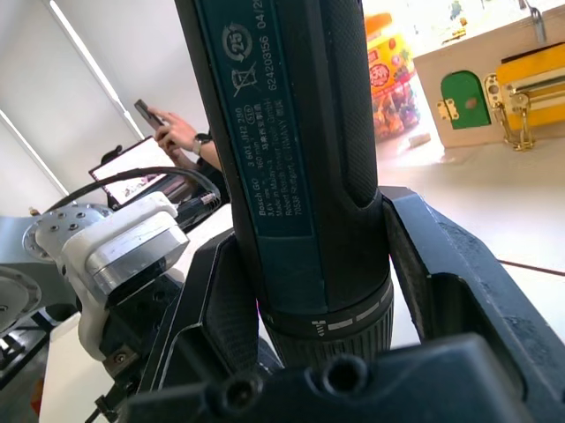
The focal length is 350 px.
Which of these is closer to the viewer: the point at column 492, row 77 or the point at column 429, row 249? The point at column 429, row 249 is closer.
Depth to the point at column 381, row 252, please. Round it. It's roughly 8 cm from the lens.
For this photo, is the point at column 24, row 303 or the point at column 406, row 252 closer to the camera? The point at column 406, row 252.
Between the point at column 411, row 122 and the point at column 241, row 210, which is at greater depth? The point at column 411, row 122 lies farther out.
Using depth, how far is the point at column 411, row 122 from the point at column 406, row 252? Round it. My estimate is 56 cm.
